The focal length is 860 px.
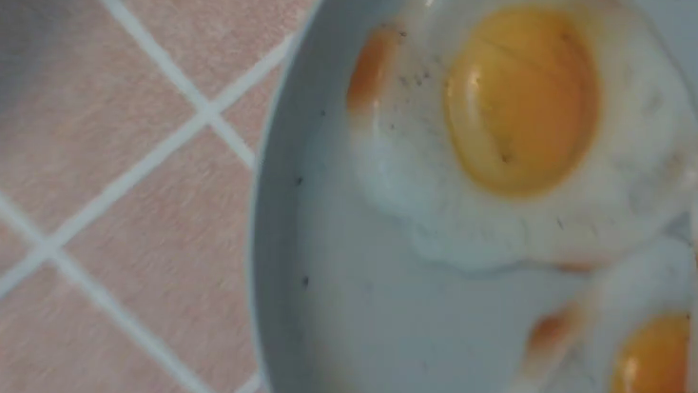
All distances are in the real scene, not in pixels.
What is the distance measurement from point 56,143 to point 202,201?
28 millimetres

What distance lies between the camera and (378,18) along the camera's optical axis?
176mm

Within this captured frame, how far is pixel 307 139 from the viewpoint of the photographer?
0.17 m

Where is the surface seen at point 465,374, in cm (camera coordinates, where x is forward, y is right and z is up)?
(19.3, 2.7, -4.1)

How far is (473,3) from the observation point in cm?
17.9

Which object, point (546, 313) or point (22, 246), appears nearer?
point (22, 246)

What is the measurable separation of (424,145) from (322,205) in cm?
2.5

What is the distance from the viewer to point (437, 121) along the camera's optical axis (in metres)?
0.18

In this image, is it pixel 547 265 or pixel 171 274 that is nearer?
pixel 171 274

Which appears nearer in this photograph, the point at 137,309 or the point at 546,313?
the point at 137,309

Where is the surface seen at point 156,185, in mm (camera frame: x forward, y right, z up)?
(169, -37, 2)

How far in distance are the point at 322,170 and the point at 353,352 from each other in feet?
0.13

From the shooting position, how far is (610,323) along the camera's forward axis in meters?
0.19

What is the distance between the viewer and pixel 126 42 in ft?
0.54

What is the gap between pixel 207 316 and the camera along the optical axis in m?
0.17

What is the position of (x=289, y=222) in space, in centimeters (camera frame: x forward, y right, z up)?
(17.5, -1.2, -0.5)

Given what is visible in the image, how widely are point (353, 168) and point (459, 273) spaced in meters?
0.04

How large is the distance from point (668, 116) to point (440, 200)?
0.06 metres

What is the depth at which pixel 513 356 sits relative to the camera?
195 millimetres

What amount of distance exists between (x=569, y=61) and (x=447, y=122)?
3.2cm

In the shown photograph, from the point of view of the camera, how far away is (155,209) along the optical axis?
169 mm
